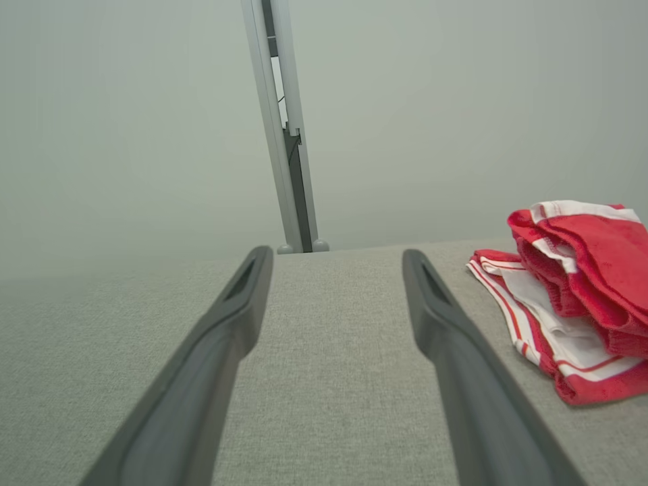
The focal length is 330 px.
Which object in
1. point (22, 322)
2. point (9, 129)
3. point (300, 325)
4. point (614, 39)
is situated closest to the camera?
point (300, 325)

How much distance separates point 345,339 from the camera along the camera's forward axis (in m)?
0.28

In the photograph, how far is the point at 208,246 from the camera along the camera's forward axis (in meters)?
0.85

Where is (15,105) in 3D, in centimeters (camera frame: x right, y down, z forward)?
(-66.1, -29.3, 73.8)

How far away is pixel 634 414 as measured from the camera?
19.0 cm

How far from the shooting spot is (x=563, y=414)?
0.20 meters

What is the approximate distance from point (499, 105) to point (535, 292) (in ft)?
1.77

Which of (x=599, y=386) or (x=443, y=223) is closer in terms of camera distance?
(x=599, y=386)

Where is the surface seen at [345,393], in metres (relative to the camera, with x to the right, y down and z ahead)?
(0.015, 0.109, 0.231)

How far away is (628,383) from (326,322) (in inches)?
9.14

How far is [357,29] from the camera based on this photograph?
0.66 metres

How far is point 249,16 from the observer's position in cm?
65.6

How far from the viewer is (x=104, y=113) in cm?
73.8

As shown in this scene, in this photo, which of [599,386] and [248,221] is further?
[248,221]

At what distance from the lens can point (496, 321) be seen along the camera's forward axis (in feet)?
0.93

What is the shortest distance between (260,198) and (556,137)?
67.1 centimetres

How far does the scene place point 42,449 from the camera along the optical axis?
0.697ft

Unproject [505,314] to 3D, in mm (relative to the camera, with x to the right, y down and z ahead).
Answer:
(163, 64, 288)

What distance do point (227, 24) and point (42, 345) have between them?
62.5 cm

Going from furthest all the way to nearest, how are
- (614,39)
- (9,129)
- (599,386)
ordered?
(9,129) → (614,39) → (599,386)

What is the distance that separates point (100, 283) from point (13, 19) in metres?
0.62

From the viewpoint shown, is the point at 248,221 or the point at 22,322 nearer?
the point at 22,322

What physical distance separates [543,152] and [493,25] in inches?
11.03
